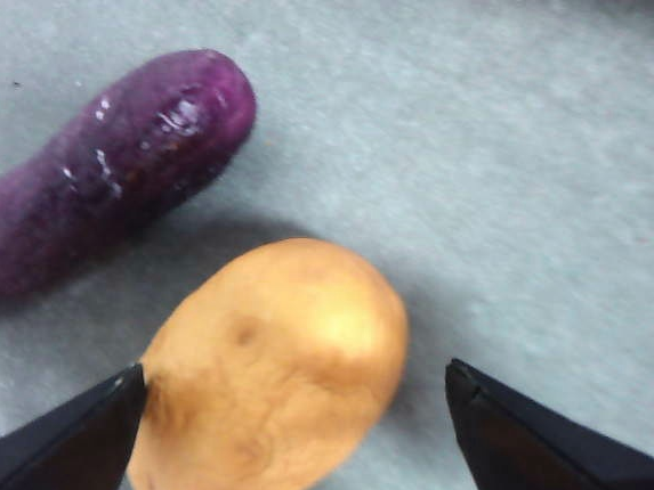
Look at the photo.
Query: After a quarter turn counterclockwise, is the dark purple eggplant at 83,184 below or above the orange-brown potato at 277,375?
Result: below
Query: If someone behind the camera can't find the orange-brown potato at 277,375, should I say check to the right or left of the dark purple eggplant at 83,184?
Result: right
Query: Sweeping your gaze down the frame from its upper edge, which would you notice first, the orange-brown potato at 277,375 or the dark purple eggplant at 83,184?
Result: the dark purple eggplant
